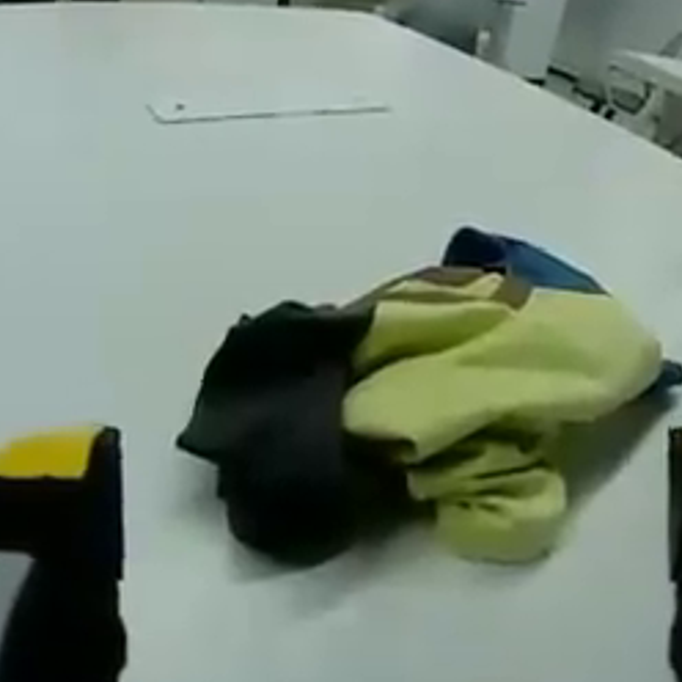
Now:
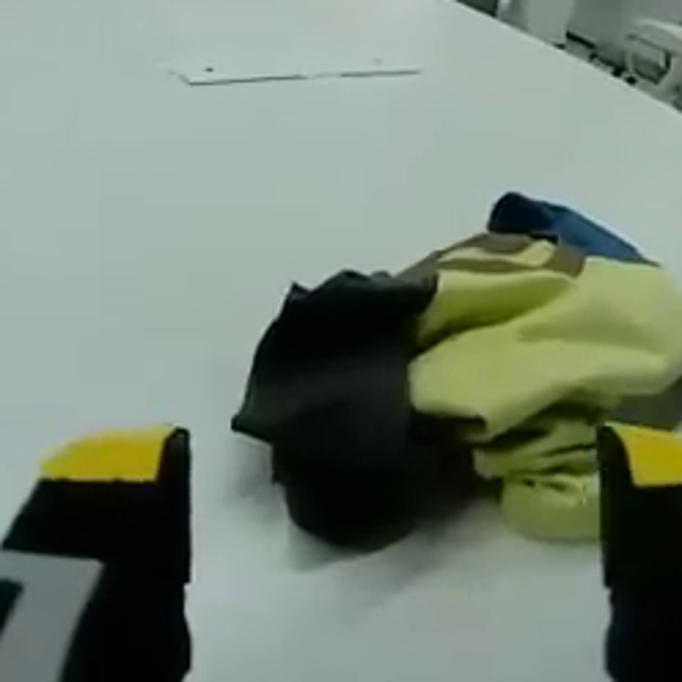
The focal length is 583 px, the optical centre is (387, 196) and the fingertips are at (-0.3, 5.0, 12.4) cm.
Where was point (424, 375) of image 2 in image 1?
[359, 399]
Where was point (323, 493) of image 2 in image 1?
[262, 510]
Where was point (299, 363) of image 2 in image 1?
[242, 387]
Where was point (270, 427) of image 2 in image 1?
[215, 448]
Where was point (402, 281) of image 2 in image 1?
[346, 312]
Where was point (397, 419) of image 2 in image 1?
[332, 441]
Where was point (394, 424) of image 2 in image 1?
[330, 446]
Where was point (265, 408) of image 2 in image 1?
[209, 429]
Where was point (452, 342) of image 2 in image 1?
[390, 369]
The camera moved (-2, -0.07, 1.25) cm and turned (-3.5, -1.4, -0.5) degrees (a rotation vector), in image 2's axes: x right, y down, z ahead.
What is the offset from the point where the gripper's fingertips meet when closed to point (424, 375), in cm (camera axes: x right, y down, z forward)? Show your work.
Match in image 1: (359, 399)
Lens distortion: small
With the camera's turn undone = (359, 399) rotated by (3.5, 1.4, 0.5) degrees = (372, 360)
Parallax in x = 372 - 424 = -52 px
Pixels from centre = 372 - 387 = -15 px
Depth = (focal length × move right - pixels from centre × move ahead) / parallax = (583 × (-2) - (-15) × 1.25) / (-52) = (-1166 - (-18.75)) / (-52) = -1147.25 / (-52) = 22.1 cm
Right of the camera ≈ 1.5 cm
Down from the camera ≈ 7.0 cm
Offset = (right, down, depth) - fingertips = (1.5, 7.0, 22.1) - (-0.3, 5.0, 12.4) = (1.8, 2.0, 9.7) cm
If I closed now, would that point be between the fingertips? no
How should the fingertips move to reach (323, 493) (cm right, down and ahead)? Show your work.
Match in image 1: (262, 510)
Lens distortion: too large to triangulate
Estimated depth ≈ 17.9 cm
Right of the camera ≈ -2.2 cm
Down from the camera ≈ 10.1 cm
Offset = (right, down, depth) - fingertips = (-2.2, 10.1, 17.9) - (-0.3, 5.0, 12.4) = (-1.9, 5.1, 5.5) cm
If I closed now, would that point be between the fingertips? no
